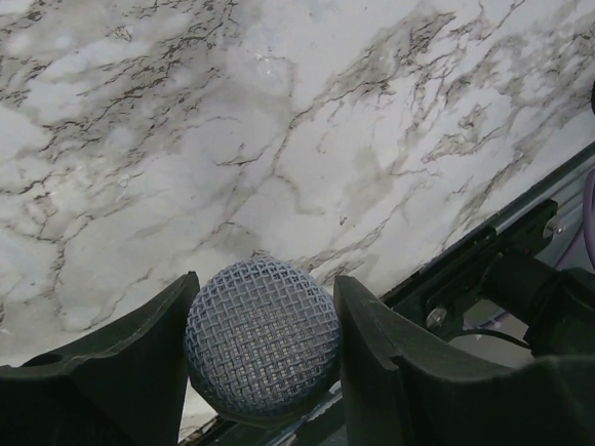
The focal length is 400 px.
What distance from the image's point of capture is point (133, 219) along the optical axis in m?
0.215

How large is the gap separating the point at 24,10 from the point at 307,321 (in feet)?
0.528

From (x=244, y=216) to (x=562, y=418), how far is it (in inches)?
8.88

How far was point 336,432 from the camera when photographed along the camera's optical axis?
440mm

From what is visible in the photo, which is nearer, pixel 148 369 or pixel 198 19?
pixel 148 369

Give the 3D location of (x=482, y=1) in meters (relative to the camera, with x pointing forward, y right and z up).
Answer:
(0.275, 0.124, 0.149)

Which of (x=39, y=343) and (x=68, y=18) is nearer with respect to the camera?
(x=68, y=18)

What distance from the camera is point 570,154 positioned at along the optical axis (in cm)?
43.6

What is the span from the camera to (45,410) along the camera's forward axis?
5.1cm

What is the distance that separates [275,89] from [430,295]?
27.2cm

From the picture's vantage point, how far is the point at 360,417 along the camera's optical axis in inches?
4.01

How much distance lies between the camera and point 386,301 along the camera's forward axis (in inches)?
14.85

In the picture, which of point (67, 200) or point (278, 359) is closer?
point (278, 359)

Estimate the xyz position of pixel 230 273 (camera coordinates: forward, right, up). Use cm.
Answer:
(12.3, -2.1, -1.6)

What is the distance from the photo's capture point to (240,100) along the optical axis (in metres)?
0.217

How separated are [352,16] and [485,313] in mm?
400

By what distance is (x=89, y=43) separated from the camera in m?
0.170

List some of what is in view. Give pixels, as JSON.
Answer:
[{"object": "silver mesh-headed microphone", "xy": [262, 342]}]
